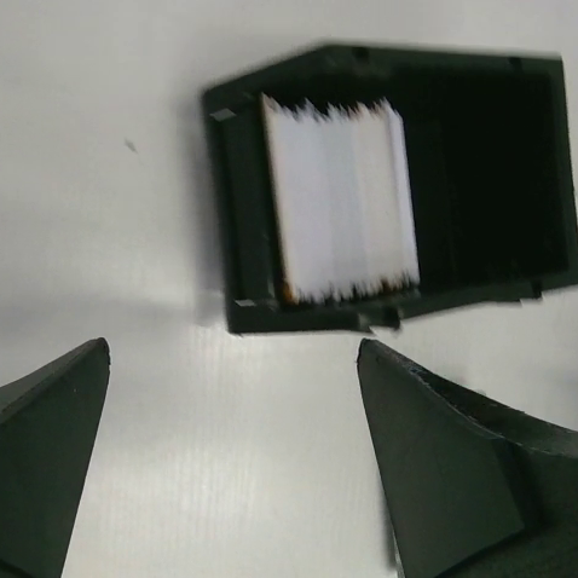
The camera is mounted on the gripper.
(1) To grasp the holder, what opening width is needed (cm)? Number only.
Solution: 11.3
(2) Of the holder and the cards, which one is farther from the camera?
Solution: holder
(3) How far apart, point to point, are the holder @ [489, 178] and the cards @ [341, 202] (cm)? Number only.
Solution: 10.4
(4) How long is the holder, measured along its longest visible side (cm)? Number only.
Solution: 17.3
